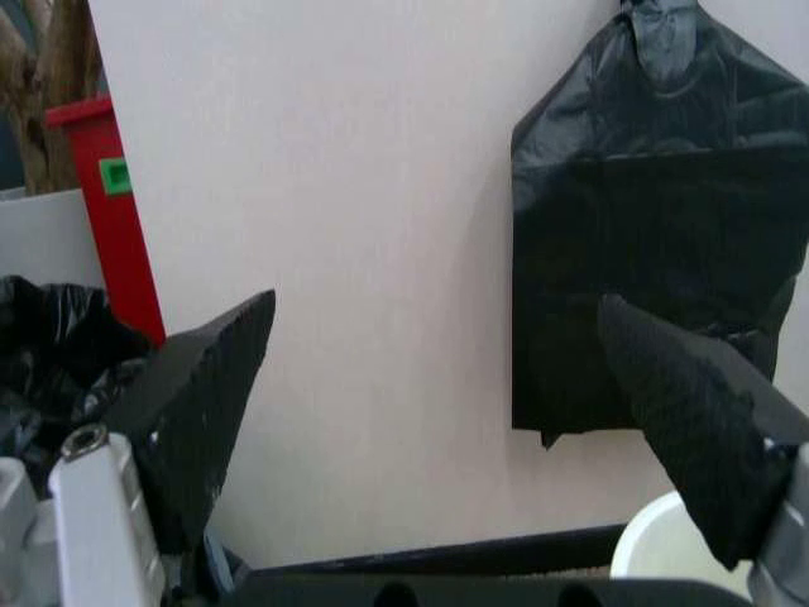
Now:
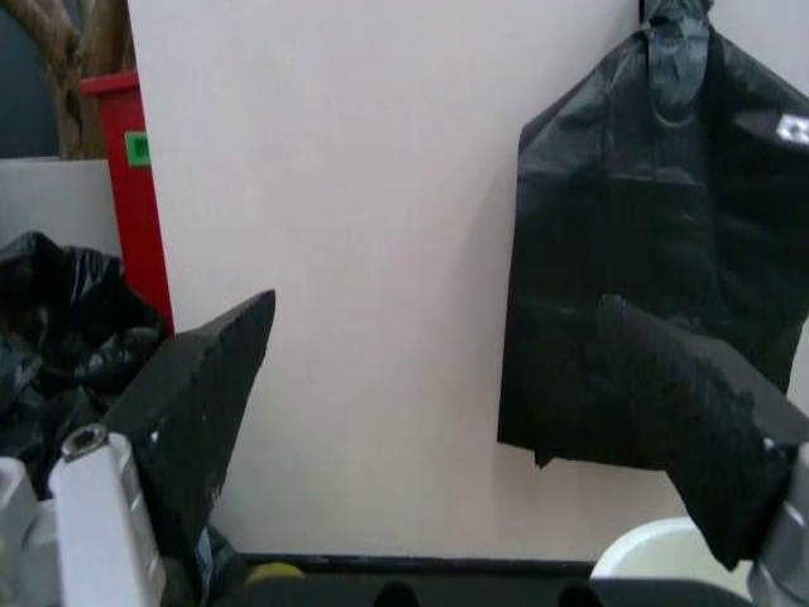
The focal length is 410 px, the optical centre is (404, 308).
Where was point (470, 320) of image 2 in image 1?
[473, 313]
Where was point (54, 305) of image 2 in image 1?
[39, 346]
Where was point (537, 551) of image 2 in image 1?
[550, 527]
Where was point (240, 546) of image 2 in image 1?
[255, 563]
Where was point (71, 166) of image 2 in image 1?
[41, 200]
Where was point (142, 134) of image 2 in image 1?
[119, 160]
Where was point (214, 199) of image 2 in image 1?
[203, 223]
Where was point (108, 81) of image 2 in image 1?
[75, 109]
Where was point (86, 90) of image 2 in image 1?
[51, 121]
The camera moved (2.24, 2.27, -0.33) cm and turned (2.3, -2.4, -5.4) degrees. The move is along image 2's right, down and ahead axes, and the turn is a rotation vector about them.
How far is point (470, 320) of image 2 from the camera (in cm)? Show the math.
Match in image 1: (473, 313)
Lens distortion: small
Corrected for the turn = (473, 313) rotated by (-2.3, 2.4, 5.4) degrees = (489, 337)
Disparity in x = 489 - 470 = 19 px
Pixels from centre = 489 - 404 = 85 px
Depth = (focal length * move right - pixels from centre * move ahead) / disparity = (410 * 2.24 - 85 * (-0.33)) / 19 = (918.4 - (-28.05)) / 19 = 946.45 / 19 = 49.8 cm
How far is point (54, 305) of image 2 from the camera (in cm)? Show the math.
Match in image 1: (39, 346)
Lens distortion: small, but non-square pixels can throw off triangulation
Depth ≈ 64.7 cm
